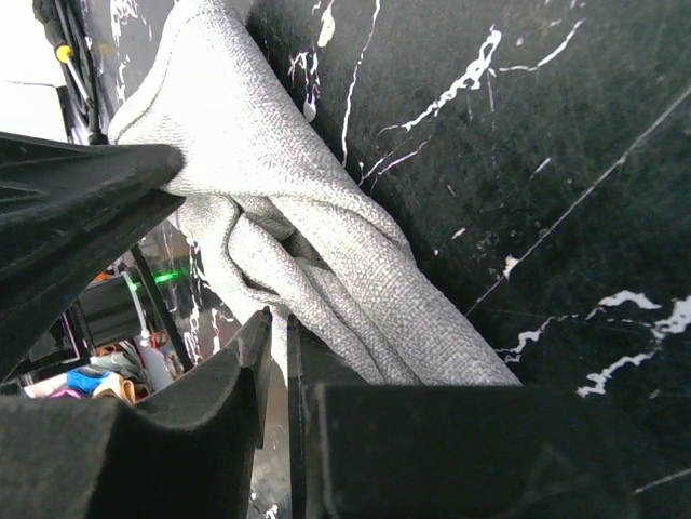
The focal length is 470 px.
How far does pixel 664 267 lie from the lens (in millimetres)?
69

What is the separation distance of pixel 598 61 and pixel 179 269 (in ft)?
0.92

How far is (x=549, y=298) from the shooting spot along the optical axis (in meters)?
0.09

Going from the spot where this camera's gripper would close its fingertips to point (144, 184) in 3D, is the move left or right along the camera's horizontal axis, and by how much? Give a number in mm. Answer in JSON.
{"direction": "left", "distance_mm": 36}

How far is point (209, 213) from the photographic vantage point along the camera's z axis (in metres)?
0.14

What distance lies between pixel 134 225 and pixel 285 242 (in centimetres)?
4.5

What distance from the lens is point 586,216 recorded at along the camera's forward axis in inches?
2.96

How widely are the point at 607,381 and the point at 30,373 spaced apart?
40.2 cm

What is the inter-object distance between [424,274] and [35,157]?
0.385 ft

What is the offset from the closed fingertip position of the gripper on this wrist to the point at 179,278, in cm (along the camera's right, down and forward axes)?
(-9.2, -0.6, 16.5)

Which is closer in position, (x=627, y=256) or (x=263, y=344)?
(x=627, y=256)

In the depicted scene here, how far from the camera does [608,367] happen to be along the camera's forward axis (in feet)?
0.26

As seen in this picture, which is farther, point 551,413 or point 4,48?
point 4,48

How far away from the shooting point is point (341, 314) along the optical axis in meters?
0.12

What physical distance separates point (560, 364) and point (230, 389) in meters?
0.06

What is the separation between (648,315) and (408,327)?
42 mm

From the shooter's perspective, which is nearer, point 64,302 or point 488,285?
point 488,285

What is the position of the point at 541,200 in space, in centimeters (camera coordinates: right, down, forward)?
(3.2, -1.0, 8.0)

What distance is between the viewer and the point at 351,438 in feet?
0.11

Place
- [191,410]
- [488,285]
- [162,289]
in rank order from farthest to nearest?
[162,289], [488,285], [191,410]

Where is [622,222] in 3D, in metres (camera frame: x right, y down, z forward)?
(0.040, -0.005, 0.071)

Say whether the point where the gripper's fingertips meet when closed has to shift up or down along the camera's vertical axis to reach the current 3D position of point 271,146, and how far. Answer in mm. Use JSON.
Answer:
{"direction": "up", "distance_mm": 46}

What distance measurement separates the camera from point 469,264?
0.10 meters

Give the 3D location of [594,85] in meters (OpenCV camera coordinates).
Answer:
(0.035, -0.024, 0.069)

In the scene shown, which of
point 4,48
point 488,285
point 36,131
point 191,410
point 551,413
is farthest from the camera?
point 36,131

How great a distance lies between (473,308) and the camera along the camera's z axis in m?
0.10

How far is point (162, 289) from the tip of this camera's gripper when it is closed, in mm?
275
